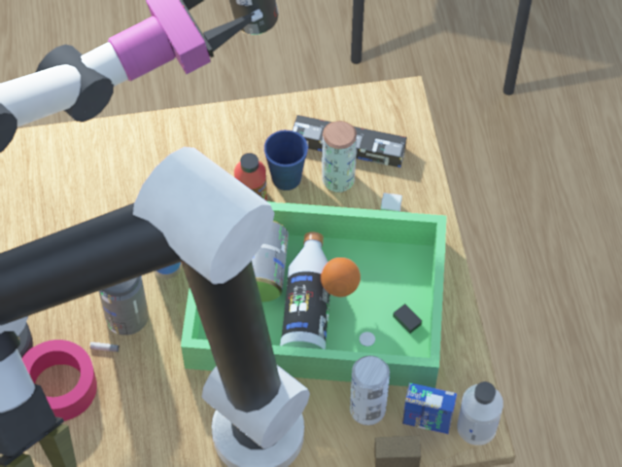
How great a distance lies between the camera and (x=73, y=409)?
2.237 m

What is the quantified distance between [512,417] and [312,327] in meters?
1.111

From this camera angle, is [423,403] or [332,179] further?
[332,179]

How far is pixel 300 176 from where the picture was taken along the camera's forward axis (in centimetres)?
244.8

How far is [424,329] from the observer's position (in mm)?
2334

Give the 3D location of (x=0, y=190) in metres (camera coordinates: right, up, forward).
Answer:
(-0.503, 0.070, 2.465)

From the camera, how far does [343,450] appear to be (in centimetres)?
223.5

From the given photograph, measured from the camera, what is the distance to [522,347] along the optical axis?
3.340m

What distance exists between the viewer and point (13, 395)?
5.755 ft

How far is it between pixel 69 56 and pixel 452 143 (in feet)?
5.334

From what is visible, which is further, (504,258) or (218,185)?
(504,258)

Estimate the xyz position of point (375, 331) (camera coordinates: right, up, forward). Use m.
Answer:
(0.099, -0.150, 2.332)

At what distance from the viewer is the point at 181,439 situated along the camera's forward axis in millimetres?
2245

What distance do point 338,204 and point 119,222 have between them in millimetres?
864

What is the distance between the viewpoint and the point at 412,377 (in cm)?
225.8

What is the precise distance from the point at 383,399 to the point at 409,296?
0.226m
